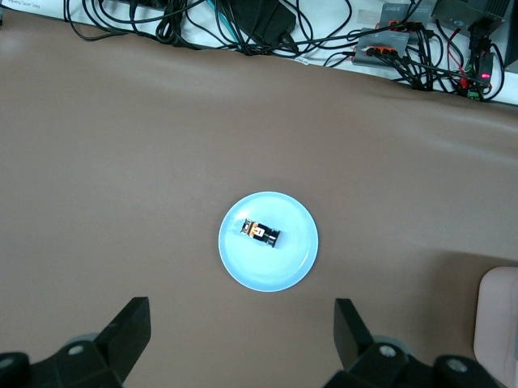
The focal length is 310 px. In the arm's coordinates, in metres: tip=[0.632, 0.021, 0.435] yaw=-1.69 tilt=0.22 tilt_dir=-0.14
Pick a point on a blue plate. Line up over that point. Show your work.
Blue plate: at (265, 268)
Going straight down, the gripper lands at: (256, 259)
Error right in the image ~ 0.015 m
Error up in the image ~ -0.016 m
Image right, in the arm's axes = (cos(yaw), sin(yaw)) = (cos(-1.69), sin(-1.69)) = (-0.119, -0.993)
Image up, in the arm's axes = (-sin(yaw), cos(yaw)) = (0.993, -0.119)
Move = error right * image right + error up * image up = 0.015 * (-0.119, -0.993) + (-0.016) * (0.993, -0.119) = (-0.018, -0.013) m
Goal = tip + move = (0.632, 0.021) + (-0.018, -0.013) = (0.614, 0.008) m
Distance to move = sqrt((-0.018)**2 + (-0.013)**2) = 0.022 m
Lined up before moving (within 0.02 m)? 0.022 >= 0.02, so no
